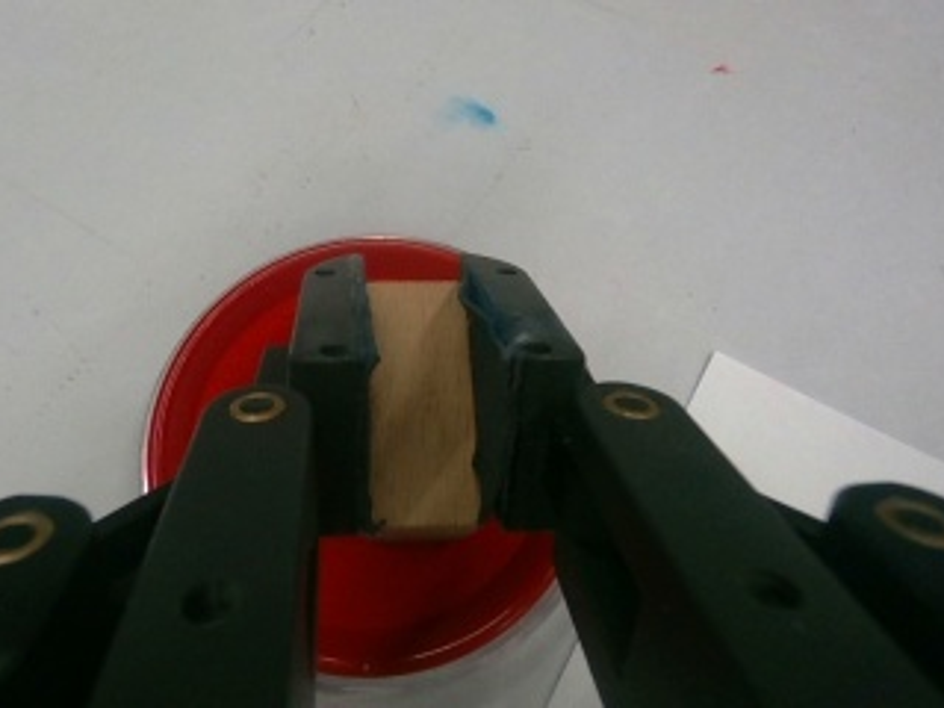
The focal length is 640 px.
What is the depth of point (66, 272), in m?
0.141
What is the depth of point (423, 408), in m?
0.092
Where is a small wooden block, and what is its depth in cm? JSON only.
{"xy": [423, 405], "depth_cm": 9.2}
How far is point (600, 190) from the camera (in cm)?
14.1
